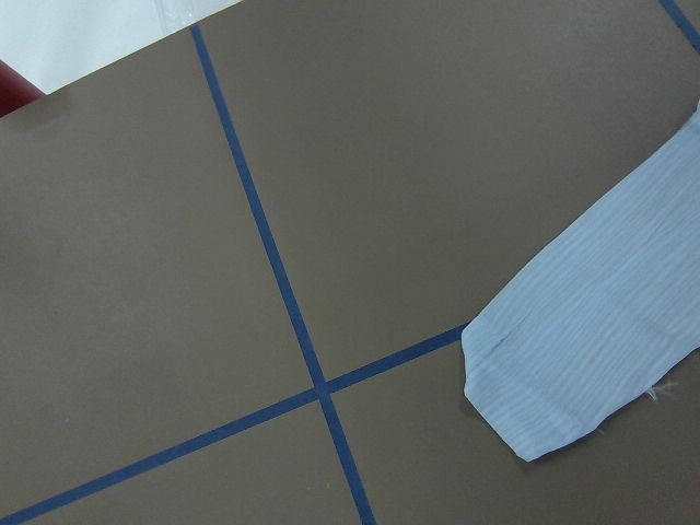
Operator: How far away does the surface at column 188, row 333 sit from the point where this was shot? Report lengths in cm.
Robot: 44.3 centimeters or so.
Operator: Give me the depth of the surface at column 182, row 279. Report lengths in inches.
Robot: Looks like 18.0 inches.
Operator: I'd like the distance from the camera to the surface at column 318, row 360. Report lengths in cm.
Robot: It's roughly 41.5 centimeters from the lens.
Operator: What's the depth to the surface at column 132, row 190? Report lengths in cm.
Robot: Roughly 49.1 centimeters.
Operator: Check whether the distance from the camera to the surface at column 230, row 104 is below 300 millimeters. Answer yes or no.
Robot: no
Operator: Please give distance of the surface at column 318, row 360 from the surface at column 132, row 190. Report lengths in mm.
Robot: Roughly 249 millimeters.
